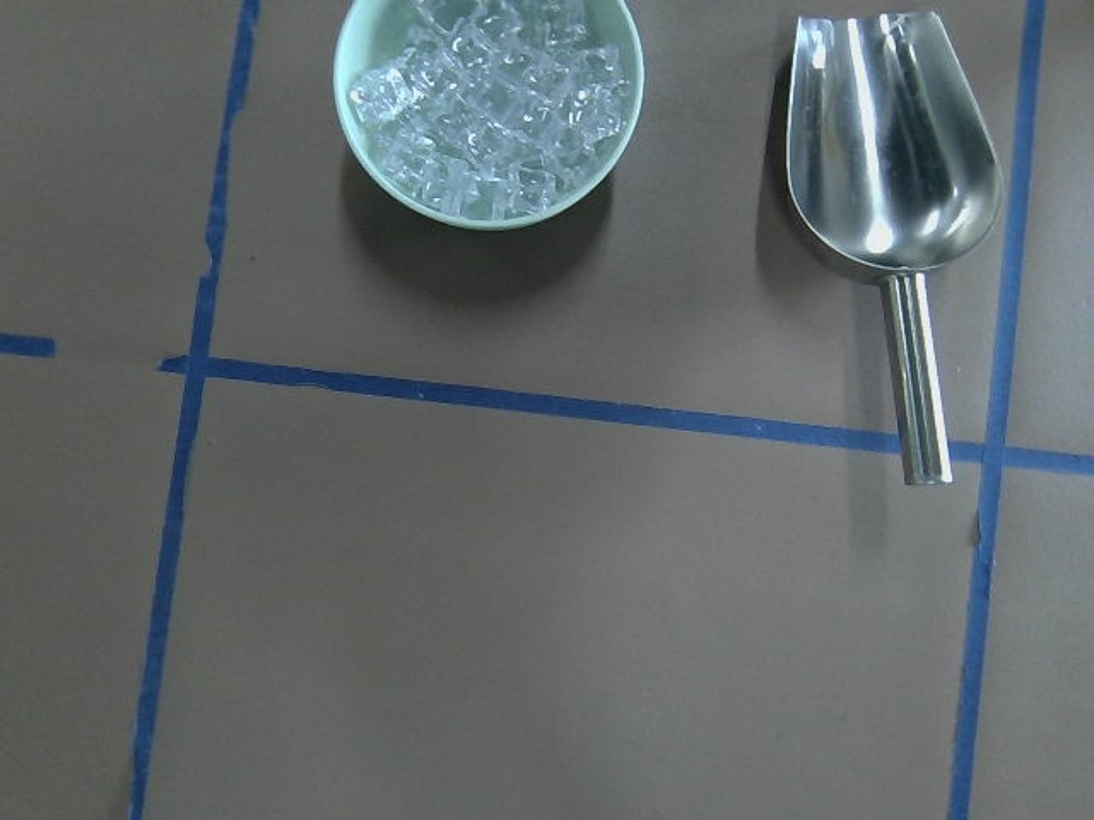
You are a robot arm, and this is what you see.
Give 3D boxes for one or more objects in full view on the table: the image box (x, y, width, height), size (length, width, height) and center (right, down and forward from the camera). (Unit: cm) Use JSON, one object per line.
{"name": "metal scoop", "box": [786, 14, 216, 471], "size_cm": [22.1, 9.3, 5.6], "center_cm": [16.8, -8.3, 37.1]}

